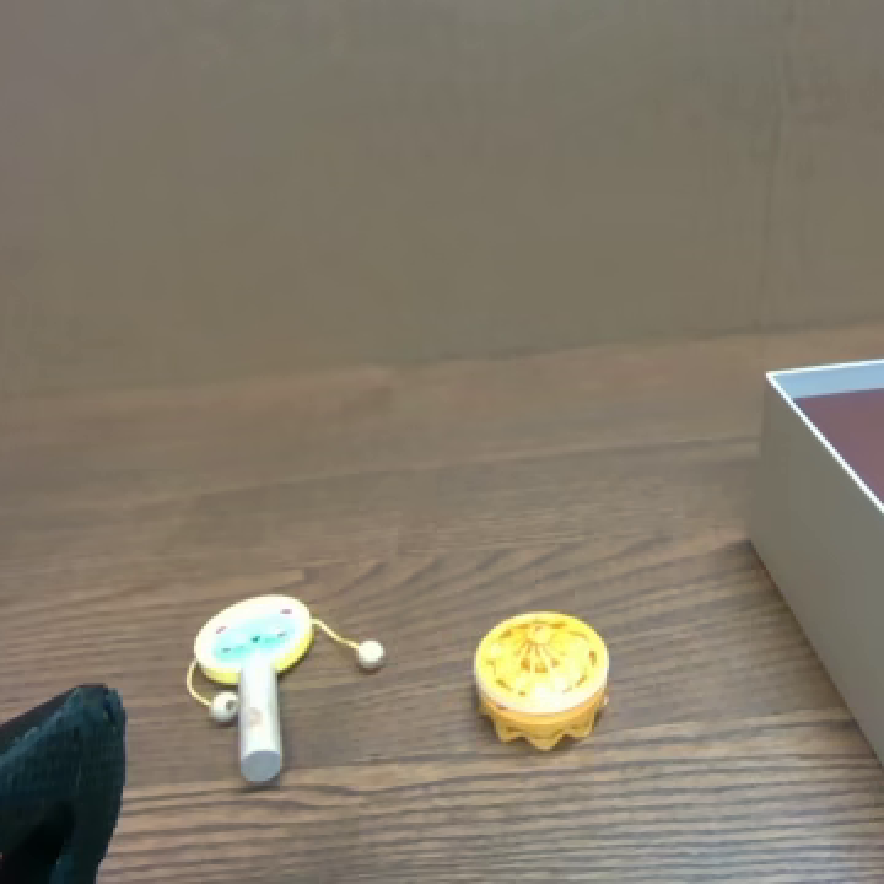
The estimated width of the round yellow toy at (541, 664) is 4.8 centimeters.
